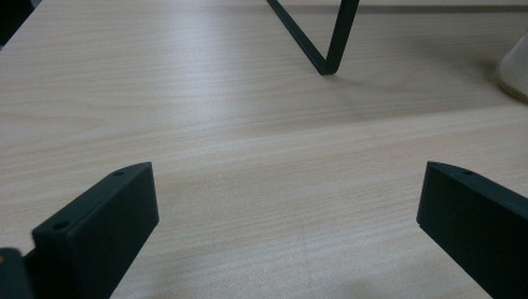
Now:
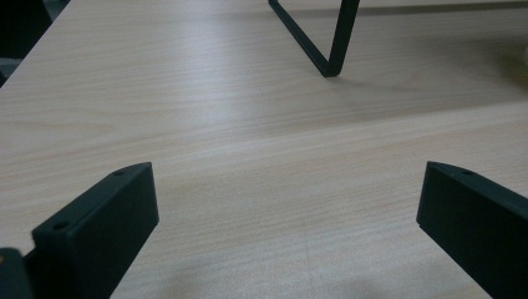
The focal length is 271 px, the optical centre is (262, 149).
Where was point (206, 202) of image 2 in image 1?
[201, 202]
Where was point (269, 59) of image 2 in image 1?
[265, 54]
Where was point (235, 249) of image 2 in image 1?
[233, 252]
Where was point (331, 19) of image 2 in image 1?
[330, 16]
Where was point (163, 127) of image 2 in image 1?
[156, 123]
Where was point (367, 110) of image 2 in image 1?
[364, 110]
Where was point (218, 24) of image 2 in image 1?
[212, 16]
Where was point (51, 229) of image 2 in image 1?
on the gripper
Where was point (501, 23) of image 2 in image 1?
[491, 26]
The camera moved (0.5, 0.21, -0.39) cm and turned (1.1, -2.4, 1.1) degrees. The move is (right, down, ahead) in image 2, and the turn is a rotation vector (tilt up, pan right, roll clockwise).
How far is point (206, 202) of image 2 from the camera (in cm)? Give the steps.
Match in image 1: (201, 202)
Lens distortion: small
Without the rotation = (201, 202) rotated by (-1.1, 2.4, -1.1) degrees = (214, 208)
Parallax in x = 214 - 206 = 8 px, too small to triangulate
Depth: about 13.6 cm
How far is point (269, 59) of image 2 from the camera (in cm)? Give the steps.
Match in image 1: (265, 54)
Lens distortion: small
Without the rotation = (265, 54) rotated by (-1.1, 2.4, -1.1) degrees = (275, 60)
Parallax in x = 275 - 269 = 6 px, too small to triangulate
Depth: about 24.5 cm
